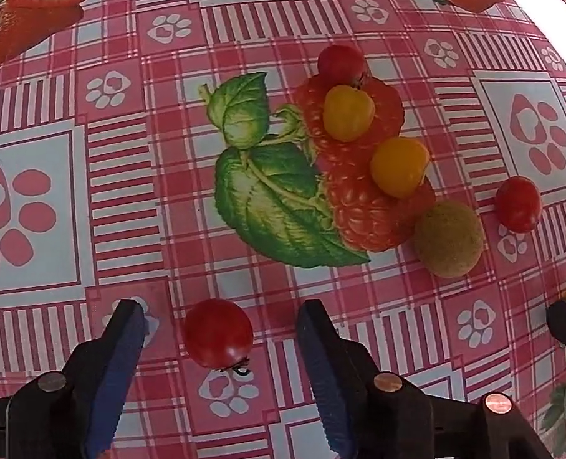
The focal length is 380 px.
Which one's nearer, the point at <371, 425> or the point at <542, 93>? the point at <371, 425>
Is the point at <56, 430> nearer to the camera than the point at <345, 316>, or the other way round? the point at <56, 430>
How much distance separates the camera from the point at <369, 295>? 5.2in
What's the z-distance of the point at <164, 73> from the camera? 5.6in
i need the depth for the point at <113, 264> 4.8in
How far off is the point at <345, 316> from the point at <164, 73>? 4.6in
